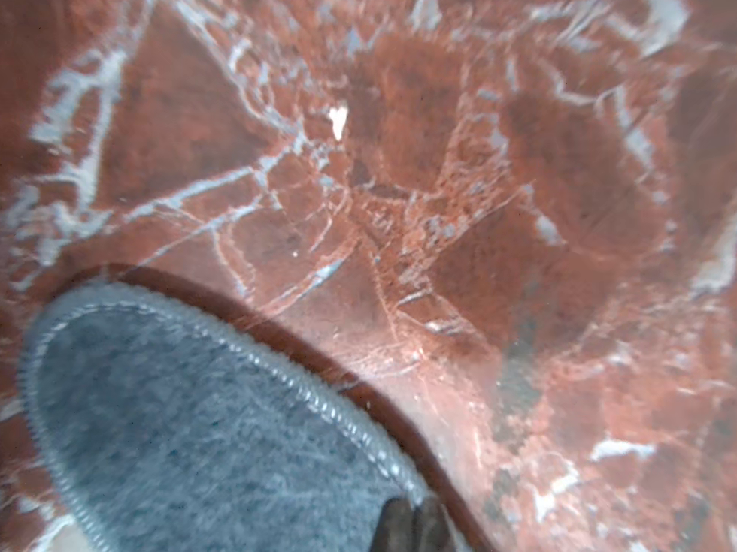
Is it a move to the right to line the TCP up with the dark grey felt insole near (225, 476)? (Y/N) N
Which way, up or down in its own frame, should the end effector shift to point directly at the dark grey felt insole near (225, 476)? To aim directly at the dark grey felt insole near (225, 476), the end effector must shift, in its own frame, down.
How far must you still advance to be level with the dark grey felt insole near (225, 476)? The dark grey felt insole near (225, 476) is 25mm ahead.
